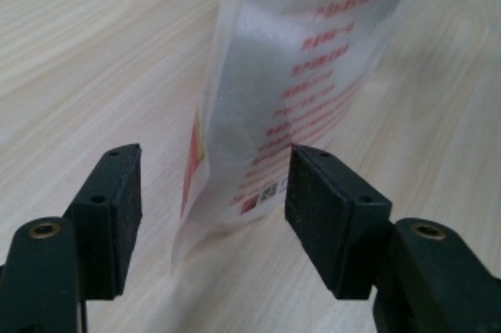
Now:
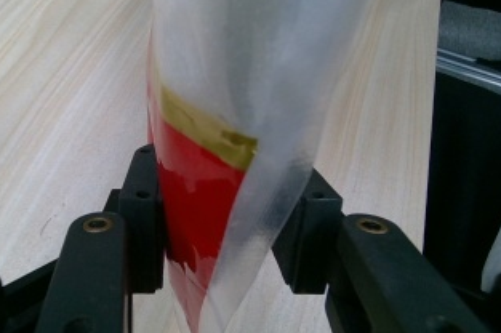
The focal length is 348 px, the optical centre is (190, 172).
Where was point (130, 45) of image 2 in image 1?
[214, 38]
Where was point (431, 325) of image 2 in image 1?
on the gripper
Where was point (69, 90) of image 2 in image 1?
[146, 62]
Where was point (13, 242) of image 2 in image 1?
[55, 181]
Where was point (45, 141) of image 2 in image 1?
[112, 100]
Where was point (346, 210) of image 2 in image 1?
hidden
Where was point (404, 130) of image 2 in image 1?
[496, 178]
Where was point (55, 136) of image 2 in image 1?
[122, 98]
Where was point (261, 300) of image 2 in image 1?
[308, 312]
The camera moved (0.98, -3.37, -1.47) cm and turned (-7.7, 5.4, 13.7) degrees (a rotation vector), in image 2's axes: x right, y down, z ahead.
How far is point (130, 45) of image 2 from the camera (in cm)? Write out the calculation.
In image 1: (214, 38)
Lens distortion: small
With the camera's turn undone = (214, 38) rotated by (7.7, -5.4, -13.7) degrees = (141, -17)
Disparity in y = -17 - 45 = -62 px
Pixels from centre = -17 - 172 = -189 px
Depth = (focal length * move down - pixels from centre * move ahead) / disparity = (348 * (-3.37) - (-189) * (-1.47)) / (-62) = (-1172.76 - 277.83) / (-62) = -1450.59 / (-62) = 23.4 cm
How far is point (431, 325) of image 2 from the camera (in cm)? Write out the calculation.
In image 1: it moves with the camera, so can't triangulate
Estimated depth ≈ 5.2 cm
